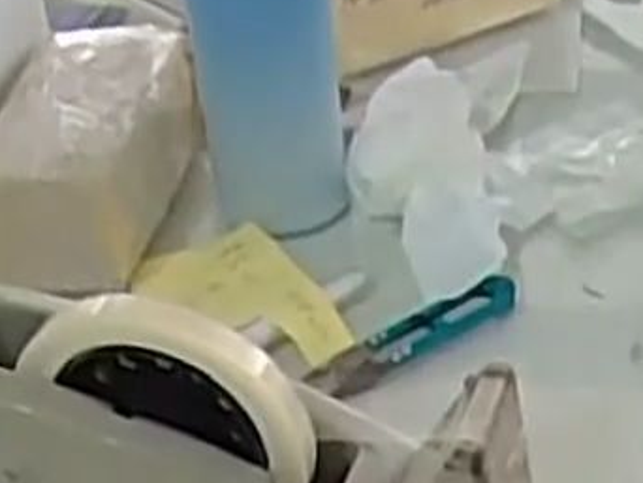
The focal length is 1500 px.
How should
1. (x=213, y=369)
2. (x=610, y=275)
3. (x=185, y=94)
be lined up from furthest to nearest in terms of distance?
1. (x=185, y=94)
2. (x=610, y=275)
3. (x=213, y=369)

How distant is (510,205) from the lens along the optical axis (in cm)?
69.7

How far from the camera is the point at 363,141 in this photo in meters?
0.70

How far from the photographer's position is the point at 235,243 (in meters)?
0.69

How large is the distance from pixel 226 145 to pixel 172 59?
51mm

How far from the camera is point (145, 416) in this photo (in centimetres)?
47.7

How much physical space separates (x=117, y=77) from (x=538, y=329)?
0.23m

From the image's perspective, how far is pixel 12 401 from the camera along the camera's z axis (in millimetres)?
478

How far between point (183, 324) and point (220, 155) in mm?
304

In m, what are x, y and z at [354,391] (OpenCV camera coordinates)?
(0.014, 0.062, 0.624)

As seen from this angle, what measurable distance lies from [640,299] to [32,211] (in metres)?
0.27

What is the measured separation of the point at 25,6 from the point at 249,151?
138mm

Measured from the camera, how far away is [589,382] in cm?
63.2

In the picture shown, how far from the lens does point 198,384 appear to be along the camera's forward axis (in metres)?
0.48

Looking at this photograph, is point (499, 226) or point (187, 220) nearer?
point (499, 226)

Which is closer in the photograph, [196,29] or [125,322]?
[125,322]

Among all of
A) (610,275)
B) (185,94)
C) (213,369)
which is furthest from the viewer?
(185,94)

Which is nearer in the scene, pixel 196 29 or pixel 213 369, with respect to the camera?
pixel 213 369

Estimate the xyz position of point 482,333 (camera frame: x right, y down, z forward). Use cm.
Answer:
(6.8, 3.9, 63.8)

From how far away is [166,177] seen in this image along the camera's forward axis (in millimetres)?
731

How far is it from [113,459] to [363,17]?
1.365 ft

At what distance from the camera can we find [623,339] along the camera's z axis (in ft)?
2.08

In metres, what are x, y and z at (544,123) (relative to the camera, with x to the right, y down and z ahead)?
(0.113, -0.060, 0.764)
